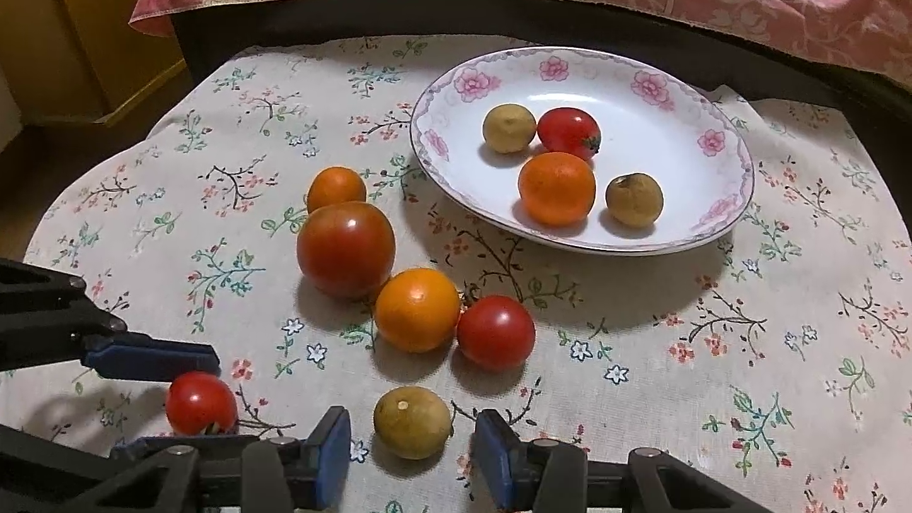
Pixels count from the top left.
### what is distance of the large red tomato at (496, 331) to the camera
~16.9 centimeters

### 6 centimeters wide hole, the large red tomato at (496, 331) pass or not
yes

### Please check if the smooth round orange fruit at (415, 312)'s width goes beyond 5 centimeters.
no

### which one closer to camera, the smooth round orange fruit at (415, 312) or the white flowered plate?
the smooth round orange fruit

